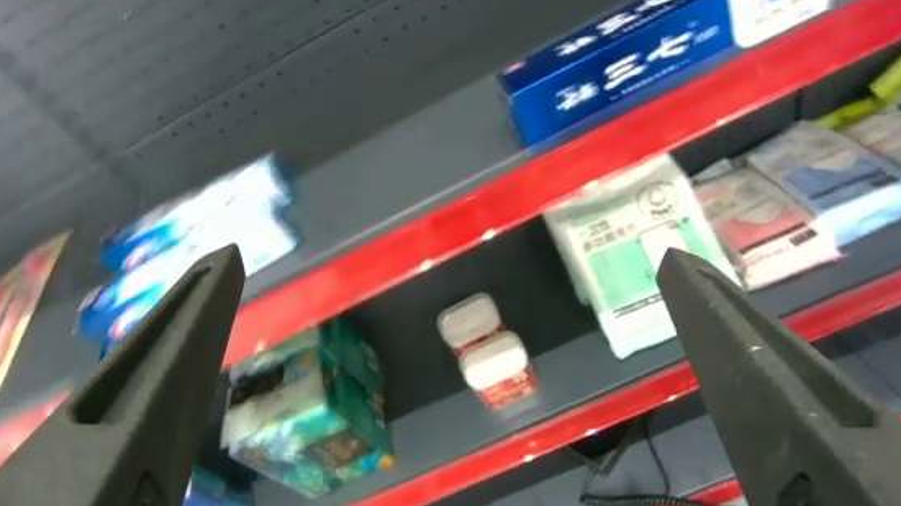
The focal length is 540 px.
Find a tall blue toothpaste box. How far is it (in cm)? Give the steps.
Location: (661, 40)
Endpoints: (601, 20), (643, 100)
Size in pixels = √((643 - 601)² + (100 - 20)²) = 90 px
Real size ≈ 6.3 cm
Distance from the camera = focal length · real size / size in pixels = 540 · 6.3 / 90 = 37.8 cm
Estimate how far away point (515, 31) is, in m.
0.517
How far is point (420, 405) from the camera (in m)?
0.766
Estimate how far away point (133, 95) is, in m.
0.591
